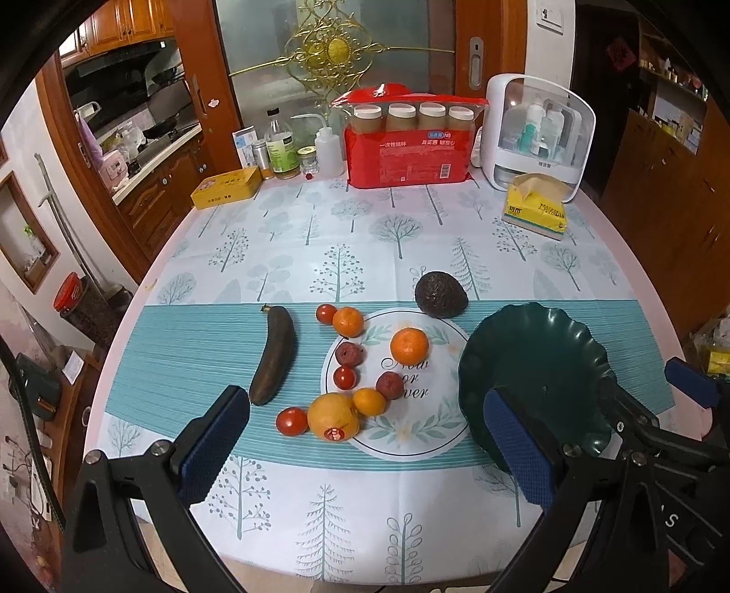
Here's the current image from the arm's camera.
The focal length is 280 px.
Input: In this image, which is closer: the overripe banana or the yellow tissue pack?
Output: overripe banana
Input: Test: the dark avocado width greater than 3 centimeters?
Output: Yes
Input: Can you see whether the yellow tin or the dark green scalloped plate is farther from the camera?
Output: yellow tin
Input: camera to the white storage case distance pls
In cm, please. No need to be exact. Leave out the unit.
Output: 47
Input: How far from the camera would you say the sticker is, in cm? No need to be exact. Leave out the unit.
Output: 25
